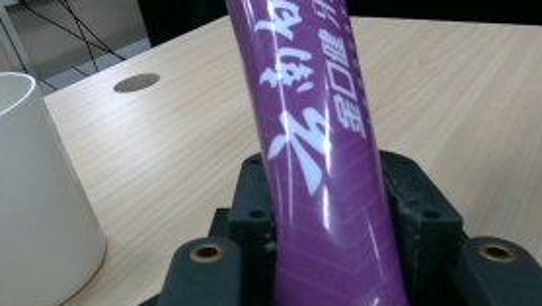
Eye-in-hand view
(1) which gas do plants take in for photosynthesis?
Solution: Carbon dioxide
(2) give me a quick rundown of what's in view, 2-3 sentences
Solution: A shiny purple item with white Chinese lettering sits between the dark gripper parts in the foreground. A plain white cylindrical container stands on a light wood-grain desk at the left. The desk has a round hole in its top, and some dark cables show behind it.
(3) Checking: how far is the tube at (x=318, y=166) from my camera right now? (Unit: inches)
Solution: Around 3.2 inches
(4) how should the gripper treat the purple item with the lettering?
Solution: Grip gently, avoid crushing it
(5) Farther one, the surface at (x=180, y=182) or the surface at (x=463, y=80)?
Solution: The surface at (x=463, y=80)
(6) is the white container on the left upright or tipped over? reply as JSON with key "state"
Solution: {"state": "upright"}
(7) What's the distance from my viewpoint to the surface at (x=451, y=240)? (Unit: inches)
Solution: Around 2.9 inches
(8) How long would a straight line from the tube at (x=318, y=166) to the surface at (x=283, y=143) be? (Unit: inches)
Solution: Around 0.3 inches
